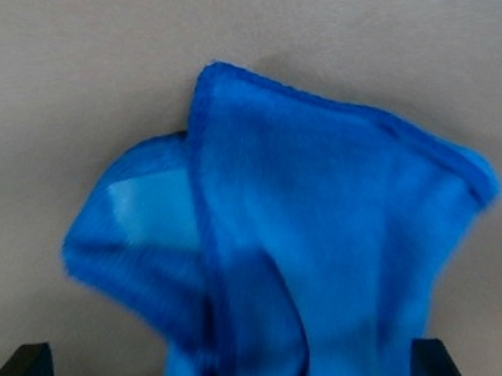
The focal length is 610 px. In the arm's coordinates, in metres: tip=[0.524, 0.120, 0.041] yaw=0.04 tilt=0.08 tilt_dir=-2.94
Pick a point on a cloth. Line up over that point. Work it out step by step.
Cloth: pixel (280, 235)
Where the gripper would land: (242, 319)
Offset right in the image ≈ 0.012 m
Offset up in the image ≈ 0.026 m
Image right, in the arm's axes = (cos(yaw), sin(yaw)) = (cos(0.04), sin(0.04)) = (0.999, 0.040)
Image up, in the arm's axes = (-sin(yaw), cos(yaw)) = (-0.040, 0.999)
Move = offset right × image right + offset up × image up = 0.012 × (0.999, 0.040) + 0.026 × (-0.040, 0.999) = (0.011, 0.026) m
Goal = tip + move = (0.524, 0.120) + (0.011, 0.026) = (0.535, 0.146) m
Length of the move = √(0.011² + 0.026²) = 0.028 m
Lined up to begin with (within 0.02 m)? 0.028 ≥ 0.02, so no
